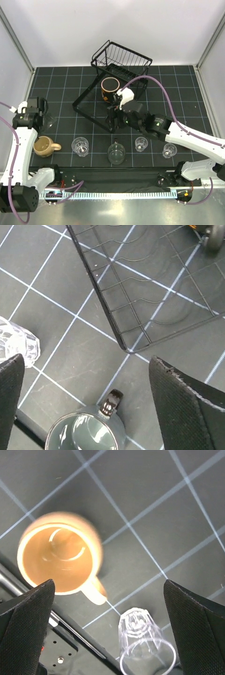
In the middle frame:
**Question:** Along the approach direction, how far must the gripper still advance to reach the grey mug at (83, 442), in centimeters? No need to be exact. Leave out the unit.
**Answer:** 2

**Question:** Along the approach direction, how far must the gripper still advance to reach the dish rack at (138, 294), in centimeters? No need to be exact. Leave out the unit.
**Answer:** 20

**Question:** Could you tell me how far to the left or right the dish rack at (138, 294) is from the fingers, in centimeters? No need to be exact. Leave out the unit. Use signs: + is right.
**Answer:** 8

